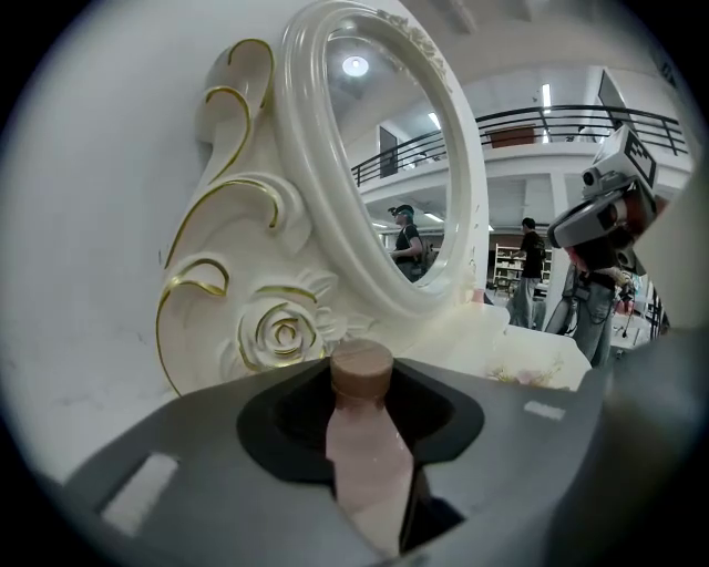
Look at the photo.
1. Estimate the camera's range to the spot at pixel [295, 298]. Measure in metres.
0.111 m
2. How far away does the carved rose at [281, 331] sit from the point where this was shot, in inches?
3.8 in
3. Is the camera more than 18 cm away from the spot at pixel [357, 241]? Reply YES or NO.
NO
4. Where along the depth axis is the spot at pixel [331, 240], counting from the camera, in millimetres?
124 mm
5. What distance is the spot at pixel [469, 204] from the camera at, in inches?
15.0 in
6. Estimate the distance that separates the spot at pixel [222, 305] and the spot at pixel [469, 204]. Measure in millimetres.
537 mm
